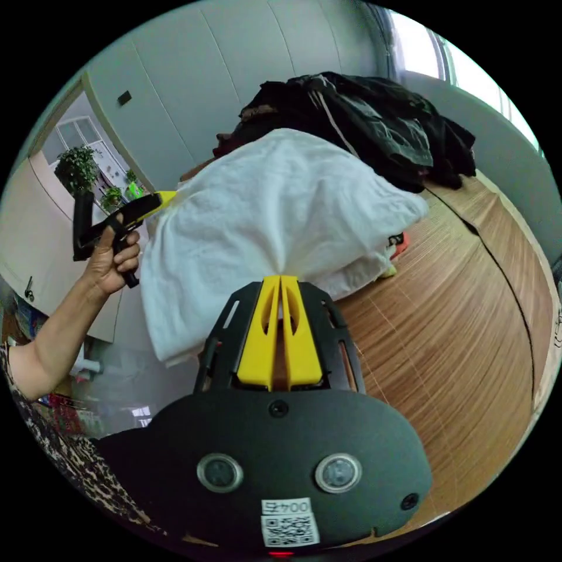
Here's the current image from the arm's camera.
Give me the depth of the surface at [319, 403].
0.046 metres.
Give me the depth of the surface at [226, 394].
0.048 metres.
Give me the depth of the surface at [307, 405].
0.045 metres.
